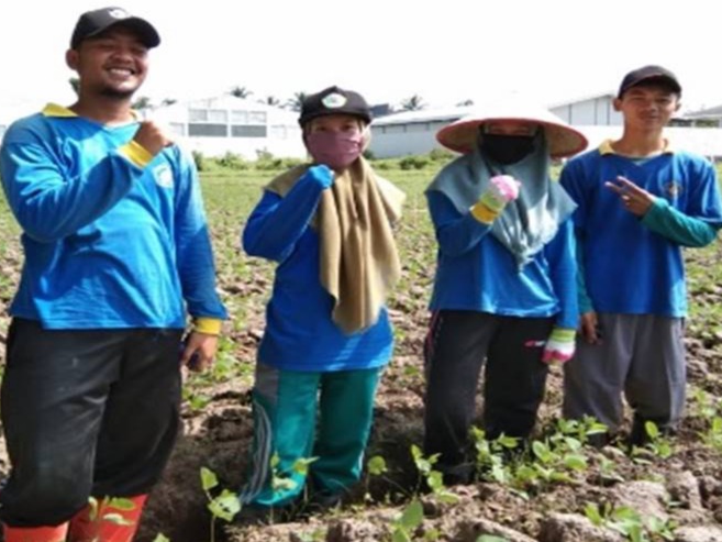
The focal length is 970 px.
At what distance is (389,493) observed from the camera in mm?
3989

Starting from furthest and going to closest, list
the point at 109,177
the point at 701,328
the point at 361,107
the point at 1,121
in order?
1. the point at 1,121
2. the point at 701,328
3. the point at 361,107
4. the point at 109,177

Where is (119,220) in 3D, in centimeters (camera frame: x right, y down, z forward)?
(-72, -15, 289)

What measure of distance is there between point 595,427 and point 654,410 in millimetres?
655

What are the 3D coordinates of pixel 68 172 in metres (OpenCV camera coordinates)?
(-0.86, -0.29, 2.83)

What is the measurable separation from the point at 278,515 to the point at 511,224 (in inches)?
54.8

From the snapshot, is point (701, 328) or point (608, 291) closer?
point (608, 291)

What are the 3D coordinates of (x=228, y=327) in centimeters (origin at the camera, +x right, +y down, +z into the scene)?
(-89, 37, 645)

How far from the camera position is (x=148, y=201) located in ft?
9.77

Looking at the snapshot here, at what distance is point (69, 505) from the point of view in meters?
2.82

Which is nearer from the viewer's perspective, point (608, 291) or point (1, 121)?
point (608, 291)

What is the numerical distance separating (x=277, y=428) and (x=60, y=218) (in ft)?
4.04

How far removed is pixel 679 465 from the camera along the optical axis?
12.2ft

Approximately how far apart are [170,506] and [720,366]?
10.9 ft

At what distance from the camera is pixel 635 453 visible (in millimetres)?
3823

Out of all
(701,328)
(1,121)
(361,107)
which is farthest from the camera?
(1,121)

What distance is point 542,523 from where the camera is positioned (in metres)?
3.03

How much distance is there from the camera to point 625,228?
4191mm

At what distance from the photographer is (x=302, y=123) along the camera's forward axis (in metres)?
3.48

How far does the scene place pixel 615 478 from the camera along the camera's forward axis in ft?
11.5

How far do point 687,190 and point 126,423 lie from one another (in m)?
2.60

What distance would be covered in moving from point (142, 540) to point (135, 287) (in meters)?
1.23

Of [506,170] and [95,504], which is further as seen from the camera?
[506,170]
